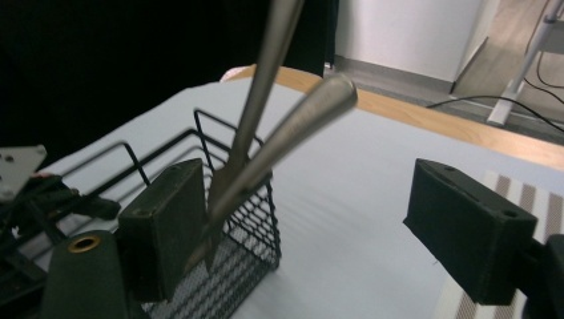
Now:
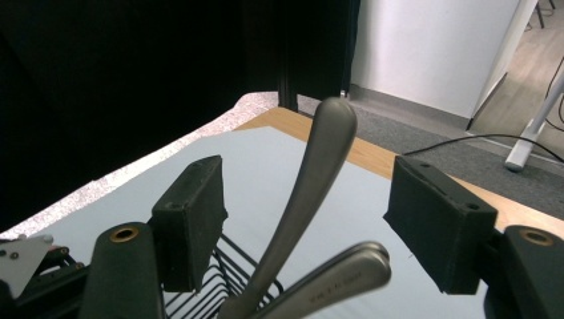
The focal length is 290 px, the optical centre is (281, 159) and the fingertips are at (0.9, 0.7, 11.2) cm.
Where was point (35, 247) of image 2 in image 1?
[28, 157]
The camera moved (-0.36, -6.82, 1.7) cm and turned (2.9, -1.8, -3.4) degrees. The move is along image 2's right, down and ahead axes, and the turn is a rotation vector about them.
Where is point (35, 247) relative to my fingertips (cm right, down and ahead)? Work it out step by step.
In image 1: (28, 157)
Lens distortion: small
Without the rotation = (28, 157) rotated by (-2.9, 1.8, 3.4) degrees = (44, 157)
Parallax in y = 157 − 247 = -90 px
Pixels from centre = 157 − 159 = -2 px
Depth = (focal length × move down − pixels from centre × move ahead) ÷ parallax = (290 × (-6.82) − (-2) × 1.7) ÷ (-90) = (-1977.8 − (-3.4)) ÷ (-90) = -1974.4 ÷ (-90) = 21.9 cm
Right of the camera ≈ -18.8 cm
Down from the camera ≈ 6.8 cm
From the fingertips = (right, down, depth) − fingertips = (-18.8, 6.8, 21.9) − (0.9, 0.7, 11.2) = (-19.7, 6.1, 10.7) cm
Between the fingers? no
